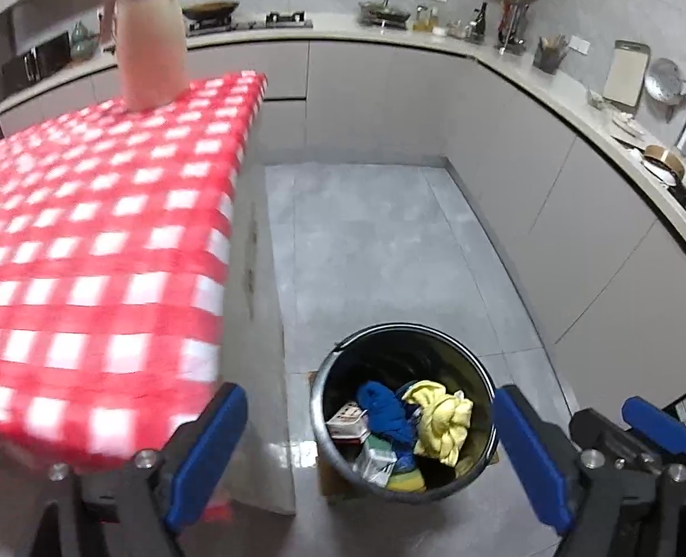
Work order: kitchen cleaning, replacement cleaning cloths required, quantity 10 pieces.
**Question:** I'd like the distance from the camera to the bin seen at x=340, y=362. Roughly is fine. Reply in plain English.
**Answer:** It's roughly 0.5 m from the lens.

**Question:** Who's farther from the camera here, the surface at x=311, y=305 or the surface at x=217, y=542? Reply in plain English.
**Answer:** The surface at x=311, y=305 is the farther one.

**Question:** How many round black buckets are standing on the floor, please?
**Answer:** There is one round black bucket on the floor.

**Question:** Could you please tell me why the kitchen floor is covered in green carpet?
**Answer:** The kitchen floor isn't carpeted in green; it has smooth grey tiles.

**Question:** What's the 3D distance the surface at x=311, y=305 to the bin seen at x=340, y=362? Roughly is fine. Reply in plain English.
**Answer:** Best guess: 0.9 m.

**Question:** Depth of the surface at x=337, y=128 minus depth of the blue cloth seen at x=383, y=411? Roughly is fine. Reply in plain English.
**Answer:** Something like 1.3 m.

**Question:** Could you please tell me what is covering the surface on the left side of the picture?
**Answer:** A checkered tablecloth

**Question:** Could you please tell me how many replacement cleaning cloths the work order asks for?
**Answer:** 10 pieces

